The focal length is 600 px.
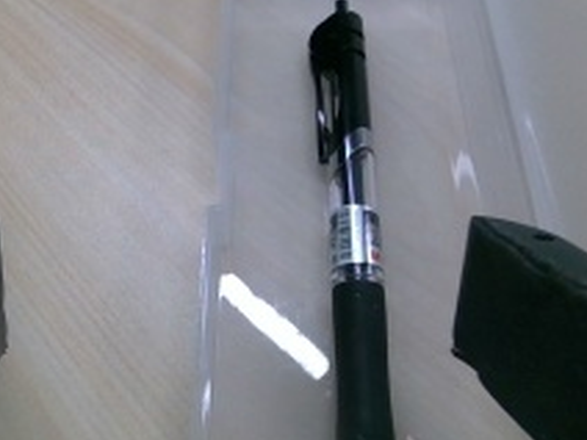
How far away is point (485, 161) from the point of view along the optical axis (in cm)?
17.3

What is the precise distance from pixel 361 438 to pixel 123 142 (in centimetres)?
10.2

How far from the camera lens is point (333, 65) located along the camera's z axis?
0.574 ft

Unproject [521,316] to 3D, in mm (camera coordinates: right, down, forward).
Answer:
(29, 13, 87)

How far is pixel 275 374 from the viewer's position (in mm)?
141

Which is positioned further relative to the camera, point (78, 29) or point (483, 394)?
point (78, 29)

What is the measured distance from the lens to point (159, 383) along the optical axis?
5.41 inches

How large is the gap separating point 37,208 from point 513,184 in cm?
12.7

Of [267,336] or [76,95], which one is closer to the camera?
[267,336]

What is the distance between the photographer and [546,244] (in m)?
0.090

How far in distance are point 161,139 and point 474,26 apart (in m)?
0.102

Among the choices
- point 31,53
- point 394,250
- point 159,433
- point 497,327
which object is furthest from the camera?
point 31,53

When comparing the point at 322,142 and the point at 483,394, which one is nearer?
the point at 483,394

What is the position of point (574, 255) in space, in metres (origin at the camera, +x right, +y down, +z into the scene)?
(0.036, 0.005, 0.088)

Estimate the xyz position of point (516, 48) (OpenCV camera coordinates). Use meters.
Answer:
(0.064, -0.051, 0.193)

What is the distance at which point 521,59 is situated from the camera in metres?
0.191

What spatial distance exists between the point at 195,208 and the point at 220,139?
2.4 cm

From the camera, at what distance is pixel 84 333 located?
14.2 centimetres

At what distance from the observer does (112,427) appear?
13.2cm

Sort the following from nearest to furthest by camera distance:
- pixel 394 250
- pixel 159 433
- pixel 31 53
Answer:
pixel 159 433 → pixel 394 250 → pixel 31 53

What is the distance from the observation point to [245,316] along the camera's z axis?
0.482 ft

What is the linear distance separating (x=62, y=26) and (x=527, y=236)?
0.164 meters

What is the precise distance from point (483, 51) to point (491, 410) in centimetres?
10.6
